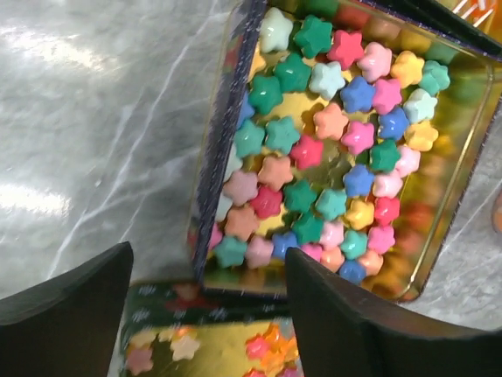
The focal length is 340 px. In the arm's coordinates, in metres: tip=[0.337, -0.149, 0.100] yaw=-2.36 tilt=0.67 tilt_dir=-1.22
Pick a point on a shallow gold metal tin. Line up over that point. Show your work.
Shallow gold metal tin: pixel (433, 191)
Spot straight below the gripper: (171, 203)
Offset right in the picture: about 0.180 m
Offset up in the picture: about 0.006 m
Picture right, in the arm's axes = (cos(yaw), sin(yaw)) = (cos(-2.36), sin(-2.36)) = (-0.710, -0.704)
Picture up, in the arm's axes = (-sin(yaw), cos(yaw)) = (0.704, -0.710)
Move = offset right * picture right + offset up * picture up = 0.180 * (-0.710, -0.704) + 0.006 * (0.704, -0.710) = (-0.124, -0.131) m
Goal = tip + move = (0.337, -0.149) + (-0.124, -0.131) = (0.213, -0.280) m
Distance to move = sqrt((-0.124)^2 + (-0.131)^2) = 0.180 m
Lined up before moving (within 0.02 m)? 0.180 >= 0.02, so no
